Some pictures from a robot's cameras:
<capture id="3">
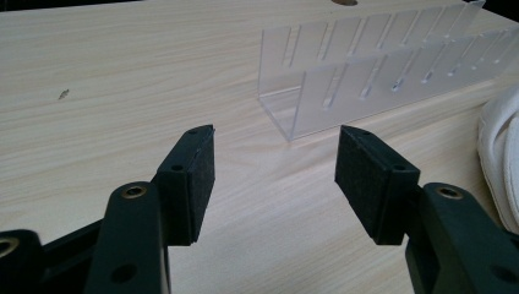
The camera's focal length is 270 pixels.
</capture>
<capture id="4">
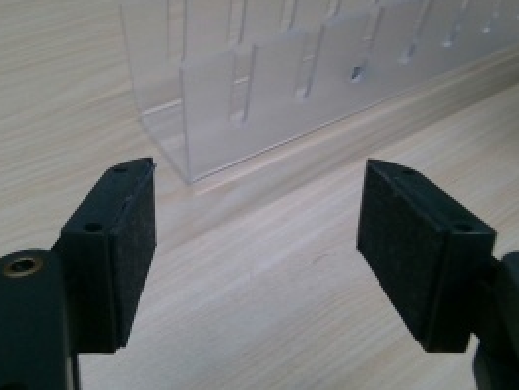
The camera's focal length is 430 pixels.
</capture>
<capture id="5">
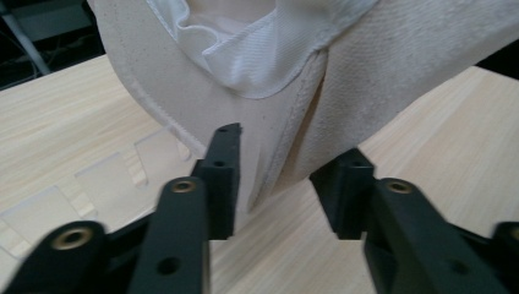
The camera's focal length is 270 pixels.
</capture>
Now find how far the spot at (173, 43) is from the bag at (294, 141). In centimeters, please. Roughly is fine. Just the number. 11
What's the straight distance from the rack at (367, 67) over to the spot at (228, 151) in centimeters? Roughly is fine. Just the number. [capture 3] 13
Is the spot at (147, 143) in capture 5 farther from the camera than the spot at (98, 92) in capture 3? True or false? false
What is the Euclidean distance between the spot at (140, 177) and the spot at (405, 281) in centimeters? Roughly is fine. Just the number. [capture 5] 18
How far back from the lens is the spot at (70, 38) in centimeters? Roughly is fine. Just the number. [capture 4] 31
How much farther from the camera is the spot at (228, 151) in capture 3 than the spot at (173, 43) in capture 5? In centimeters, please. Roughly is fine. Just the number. 6
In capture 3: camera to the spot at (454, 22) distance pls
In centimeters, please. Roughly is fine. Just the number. 31
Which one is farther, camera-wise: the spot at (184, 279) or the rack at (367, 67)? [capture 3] rack at (367, 67)
